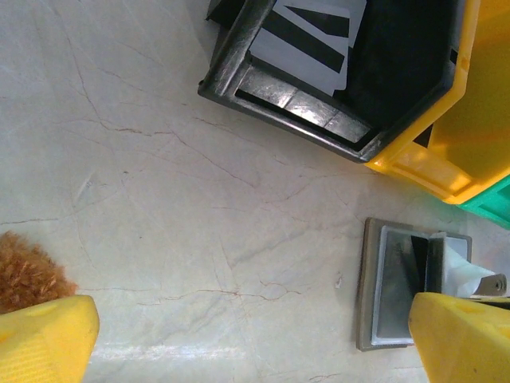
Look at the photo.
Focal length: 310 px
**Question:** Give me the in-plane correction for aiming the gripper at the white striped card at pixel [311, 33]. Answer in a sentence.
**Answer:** The offset is 39 millimetres to the right and 77 millimetres up.

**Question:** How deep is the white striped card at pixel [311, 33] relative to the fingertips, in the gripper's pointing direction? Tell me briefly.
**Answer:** About 160 millimetres.

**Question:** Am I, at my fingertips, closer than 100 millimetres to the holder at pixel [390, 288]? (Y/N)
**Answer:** N

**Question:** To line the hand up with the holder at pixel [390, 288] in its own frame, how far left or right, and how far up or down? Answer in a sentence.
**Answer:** To line the gripper up with the holder at pixel [390, 288] in its own frame, it should move 116 millimetres to the right and 112 millimetres down.

